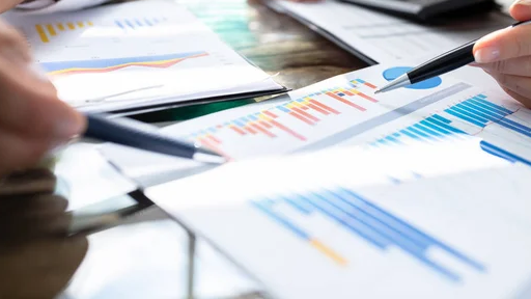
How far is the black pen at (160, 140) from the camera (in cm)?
24.2
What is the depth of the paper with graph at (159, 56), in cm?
36.2
